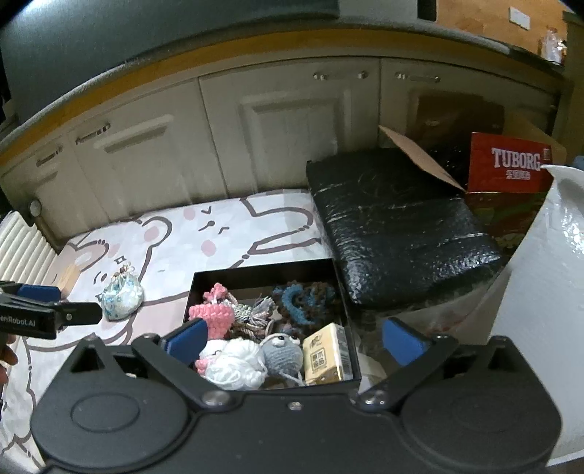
What distance is pixel (387, 132) from the camera at?
approx. 47.3 centimetres

Hey, which is nearer the camera, the grey crocheted mouse at (283, 351) or pixel (430, 137)?
the grey crocheted mouse at (283, 351)

closest to cam between pixel (319, 161) and the black box at (263, 271)?
the black box at (263, 271)

Could you estimate how far pixel (339, 89) is from the camera?
approx. 45.6 centimetres

Determine the distance from pixel (445, 129) to the grey crocheted mouse at (283, 351).
approx. 57.9 centimetres

Say which is nearer to the lens: pixel (319, 76) or the tissue packet at (324, 354).
the tissue packet at (324, 354)

